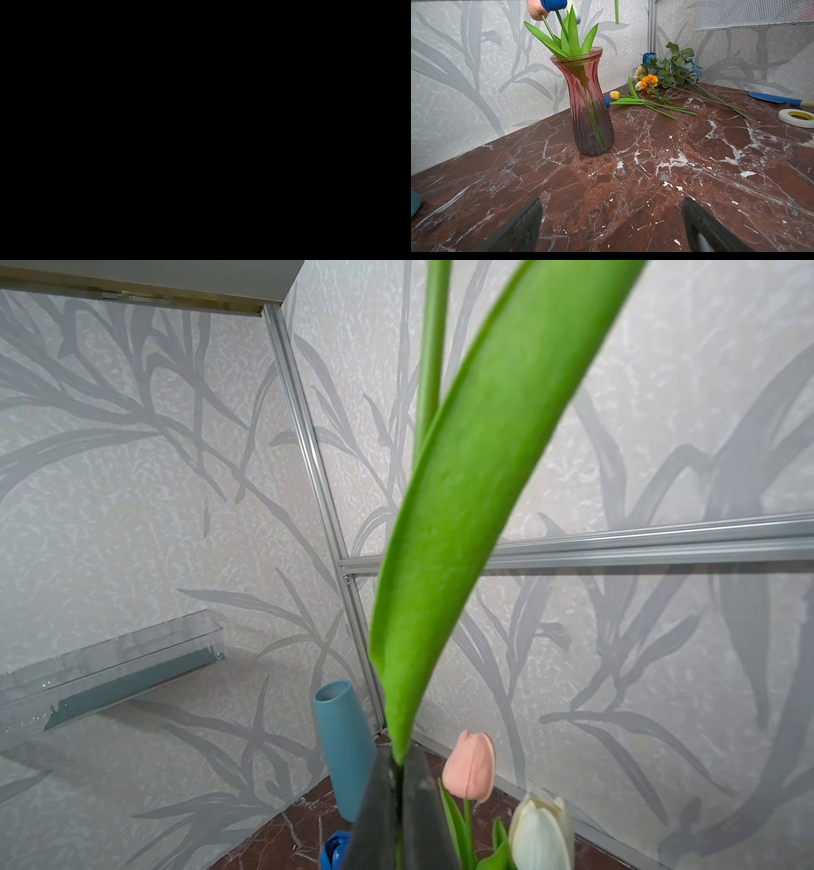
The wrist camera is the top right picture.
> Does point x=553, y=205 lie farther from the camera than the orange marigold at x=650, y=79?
Nope
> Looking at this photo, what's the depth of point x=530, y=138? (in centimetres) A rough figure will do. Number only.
45
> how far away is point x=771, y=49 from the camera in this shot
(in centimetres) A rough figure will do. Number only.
48
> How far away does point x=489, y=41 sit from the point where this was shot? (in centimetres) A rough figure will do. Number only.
42
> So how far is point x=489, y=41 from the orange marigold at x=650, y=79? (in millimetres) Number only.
560
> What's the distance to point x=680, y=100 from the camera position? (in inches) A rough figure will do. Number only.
21
